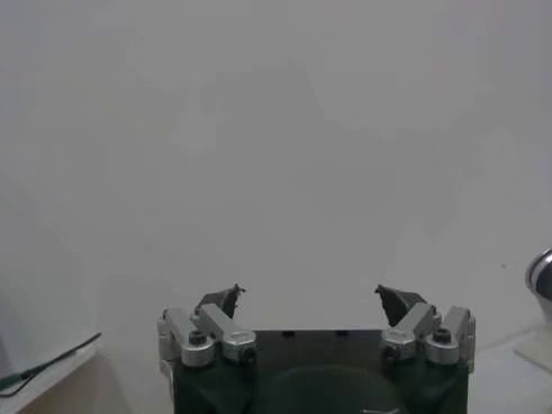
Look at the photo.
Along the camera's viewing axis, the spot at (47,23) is 649 mm out.
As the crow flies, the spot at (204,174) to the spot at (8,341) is 510 mm.
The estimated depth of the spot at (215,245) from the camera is 682 mm.
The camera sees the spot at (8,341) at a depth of 731 mm.
